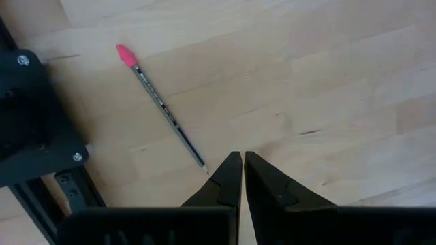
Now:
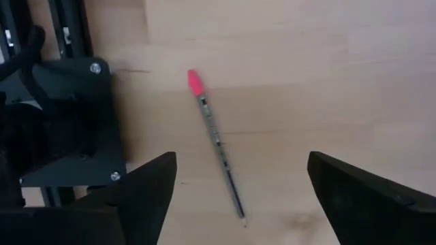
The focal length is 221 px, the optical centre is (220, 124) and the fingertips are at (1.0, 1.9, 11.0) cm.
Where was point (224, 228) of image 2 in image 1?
[190, 179]
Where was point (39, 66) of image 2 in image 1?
out of view
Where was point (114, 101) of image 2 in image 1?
[55, 89]
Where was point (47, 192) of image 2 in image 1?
[17, 189]
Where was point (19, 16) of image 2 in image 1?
out of view
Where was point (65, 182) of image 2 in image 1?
[29, 174]
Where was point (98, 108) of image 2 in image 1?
[40, 98]
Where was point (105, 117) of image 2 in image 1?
[50, 105]
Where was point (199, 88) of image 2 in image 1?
[131, 60]
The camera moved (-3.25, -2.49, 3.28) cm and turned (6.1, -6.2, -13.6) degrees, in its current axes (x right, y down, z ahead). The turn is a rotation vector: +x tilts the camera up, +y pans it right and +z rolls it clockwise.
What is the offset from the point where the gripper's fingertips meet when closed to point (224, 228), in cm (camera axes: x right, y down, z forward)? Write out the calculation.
Match in image 1: (190, 179)
Lens distortion: small
Without the rotation = (190, 179) rotated by (-6.1, 6.2, 13.6) degrees = (198, 198)
Disparity in y = 198 - 228 = -30 px
Pixels from centre = 198 - 124 = 74 px
Depth = (focal length × move down - pixels from centre × move ahead) / disparity = (221 × (-2.49) - 74 × 3.28) / (-30) = (-550.29 - 242.72) / (-30) = -793.01 / (-30) = 26.4 cm
Right of the camera = (x - centre x) × depth / focal length = (224 - 220) × 26.4 / 221 = 0.5 cm
Down from the camera = (y - centre y) × depth / focal length = (228 - 124) × 26.4 / 221 = 12.4 cm
From the fingertips = (right, down, depth) - fingertips = (0.5, 12.4, 26.4) - (1.0, 1.9, 11.0) = (-0.5, 10.5, 15.4) cm
Between the fingers? no
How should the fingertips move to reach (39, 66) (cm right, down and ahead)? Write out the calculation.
Match in image 1: out of view, so can't triangulate
Depth ≈ 19.7 cm
Right of the camera ≈ -16.3 cm
Down from the camera ≈ -5.3 cm
From the fingertips = (right, down, depth) - fingertips = (-16.3, -5.3, 19.7) - (1.0, 1.9, 11.0) = (-17.3, -7.2, 8.7) cm
Between the fingers? no
